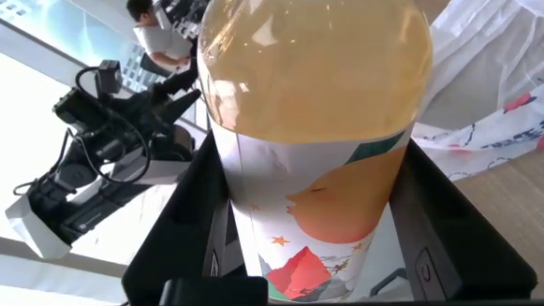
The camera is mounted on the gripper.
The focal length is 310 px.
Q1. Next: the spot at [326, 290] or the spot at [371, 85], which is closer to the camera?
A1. spot at [371, 85]

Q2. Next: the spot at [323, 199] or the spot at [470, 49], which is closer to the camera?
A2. spot at [323, 199]

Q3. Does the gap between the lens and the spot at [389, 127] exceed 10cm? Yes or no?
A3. no

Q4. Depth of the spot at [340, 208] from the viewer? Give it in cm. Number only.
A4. 9.4

